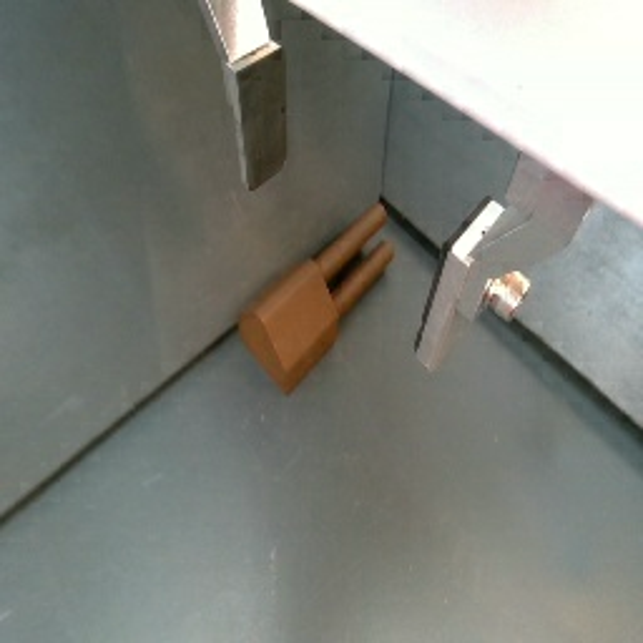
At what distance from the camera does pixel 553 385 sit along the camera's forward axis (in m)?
0.229

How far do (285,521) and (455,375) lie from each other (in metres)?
0.116

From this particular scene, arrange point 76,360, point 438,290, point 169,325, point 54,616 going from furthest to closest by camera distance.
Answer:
point 169,325 > point 76,360 > point 54,616 > point 438,290

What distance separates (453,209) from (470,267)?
0.169 metres

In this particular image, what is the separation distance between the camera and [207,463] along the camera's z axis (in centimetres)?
19.8

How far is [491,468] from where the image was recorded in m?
0.204

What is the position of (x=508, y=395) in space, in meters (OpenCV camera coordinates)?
(0.112, 0.031, 0.224)

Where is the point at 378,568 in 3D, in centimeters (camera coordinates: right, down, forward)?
(2.9, 8.4, 17.9)

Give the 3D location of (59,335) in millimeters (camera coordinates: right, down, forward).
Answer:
(-119, 4, 182)

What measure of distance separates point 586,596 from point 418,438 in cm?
9.0

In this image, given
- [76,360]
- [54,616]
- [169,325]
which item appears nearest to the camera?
[54,616]

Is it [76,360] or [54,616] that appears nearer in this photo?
[54,616]

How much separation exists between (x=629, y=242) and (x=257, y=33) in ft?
0.695

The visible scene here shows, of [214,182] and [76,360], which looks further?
[214,182]

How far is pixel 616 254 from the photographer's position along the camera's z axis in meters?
0.214

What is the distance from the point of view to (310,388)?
22.1 cm

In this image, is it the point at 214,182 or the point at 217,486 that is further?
the point at 214,182

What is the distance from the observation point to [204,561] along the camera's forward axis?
0.177 m

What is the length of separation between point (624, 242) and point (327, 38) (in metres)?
0.194

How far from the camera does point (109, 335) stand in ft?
0.636

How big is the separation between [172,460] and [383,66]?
23.7 centimetres

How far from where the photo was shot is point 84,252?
0.186m

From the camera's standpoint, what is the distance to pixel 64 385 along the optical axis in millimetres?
185
